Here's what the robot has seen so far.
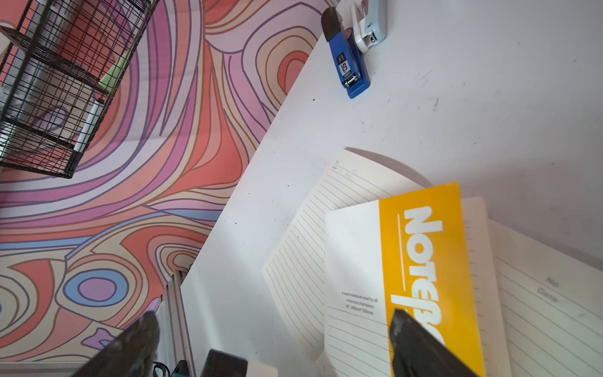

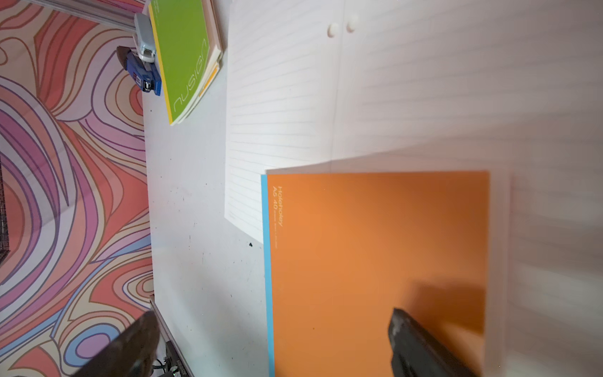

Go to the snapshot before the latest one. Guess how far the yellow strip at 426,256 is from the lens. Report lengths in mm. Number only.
202
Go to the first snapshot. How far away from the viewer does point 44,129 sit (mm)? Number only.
337
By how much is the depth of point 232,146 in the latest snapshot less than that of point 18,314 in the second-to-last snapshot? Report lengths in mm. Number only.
168
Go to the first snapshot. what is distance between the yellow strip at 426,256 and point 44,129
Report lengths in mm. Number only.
543
